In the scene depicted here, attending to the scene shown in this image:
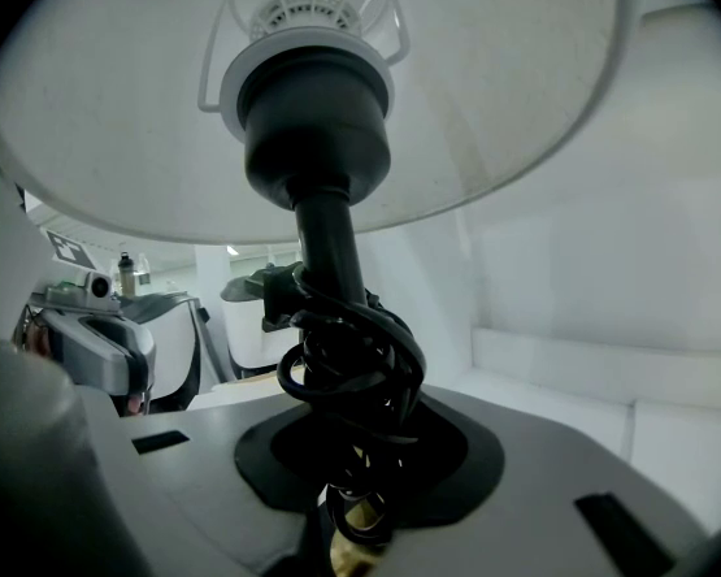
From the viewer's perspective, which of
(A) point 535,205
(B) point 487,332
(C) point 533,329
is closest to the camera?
(A) point 535,205

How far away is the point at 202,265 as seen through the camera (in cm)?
130.2

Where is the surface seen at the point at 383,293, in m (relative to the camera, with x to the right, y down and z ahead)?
(0.030, 0.006, 0.253)

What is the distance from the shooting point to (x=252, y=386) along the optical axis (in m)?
0.421

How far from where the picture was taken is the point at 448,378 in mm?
305

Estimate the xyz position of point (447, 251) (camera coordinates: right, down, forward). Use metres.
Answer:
(0.146, -0.062, 0.307)

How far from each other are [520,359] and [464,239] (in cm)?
23.0

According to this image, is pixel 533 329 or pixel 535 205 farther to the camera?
pixel 533 329

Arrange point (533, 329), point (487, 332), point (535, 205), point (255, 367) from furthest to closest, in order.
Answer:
point (255, 367)
point (487, 332)
point (533, 329)
point (535, 205)

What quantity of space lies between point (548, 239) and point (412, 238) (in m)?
0.206

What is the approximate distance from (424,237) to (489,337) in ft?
0.690

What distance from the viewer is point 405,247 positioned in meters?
0.270

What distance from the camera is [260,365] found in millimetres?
775

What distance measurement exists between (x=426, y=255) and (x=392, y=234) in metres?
0.067

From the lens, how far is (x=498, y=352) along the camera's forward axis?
28.6 centimetres

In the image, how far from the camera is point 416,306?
10.89 inches

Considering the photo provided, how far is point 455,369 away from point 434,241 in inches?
8.94

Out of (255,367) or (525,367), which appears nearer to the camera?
(525,367)

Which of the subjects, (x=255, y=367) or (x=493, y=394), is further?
(x=255, y=367)

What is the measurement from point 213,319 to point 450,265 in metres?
1.600

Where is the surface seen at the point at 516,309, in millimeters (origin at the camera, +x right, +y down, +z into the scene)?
(261, 39, 274)

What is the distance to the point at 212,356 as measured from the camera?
102.2 centimetres

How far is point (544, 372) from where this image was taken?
212mm
